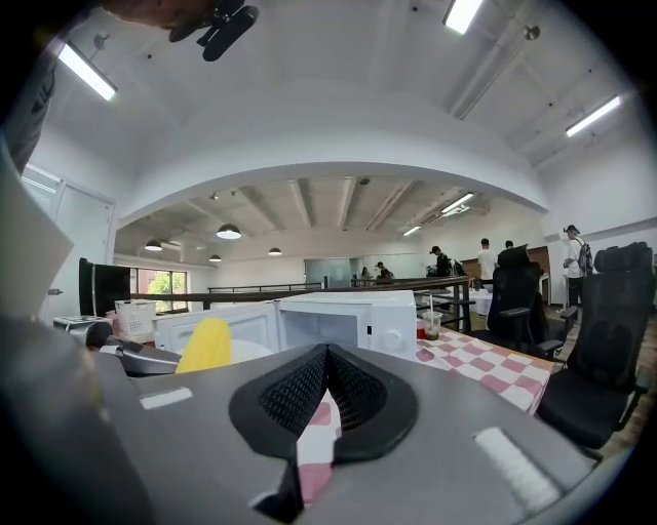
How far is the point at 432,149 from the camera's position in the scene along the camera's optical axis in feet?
4.518

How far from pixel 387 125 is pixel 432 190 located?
299.8cm

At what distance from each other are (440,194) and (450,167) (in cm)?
301.1

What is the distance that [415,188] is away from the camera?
3.508m

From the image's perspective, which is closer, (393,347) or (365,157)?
(393,347)

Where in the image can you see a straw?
(431, 306)

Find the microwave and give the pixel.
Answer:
[344,319]

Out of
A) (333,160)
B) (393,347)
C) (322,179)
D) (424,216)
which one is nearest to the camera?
(393,347)

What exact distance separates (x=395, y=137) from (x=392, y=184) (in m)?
2.411

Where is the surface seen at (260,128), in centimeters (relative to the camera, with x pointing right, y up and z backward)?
(-78.4, 154.3, -132.1)

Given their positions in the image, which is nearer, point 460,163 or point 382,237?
point 460,163

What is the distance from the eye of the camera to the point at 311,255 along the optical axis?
4.942 metres

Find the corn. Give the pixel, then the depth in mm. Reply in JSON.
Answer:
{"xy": [205, 347], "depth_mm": 128}

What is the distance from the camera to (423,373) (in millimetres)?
62

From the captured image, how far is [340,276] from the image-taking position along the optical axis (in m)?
4.924

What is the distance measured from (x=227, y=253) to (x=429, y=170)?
19.357 feet

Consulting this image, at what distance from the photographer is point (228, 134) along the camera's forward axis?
1.306 meters

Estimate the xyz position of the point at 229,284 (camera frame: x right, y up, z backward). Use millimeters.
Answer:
(-3423, -657, -4731)

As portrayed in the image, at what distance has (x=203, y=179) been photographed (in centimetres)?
124.7

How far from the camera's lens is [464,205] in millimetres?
3308
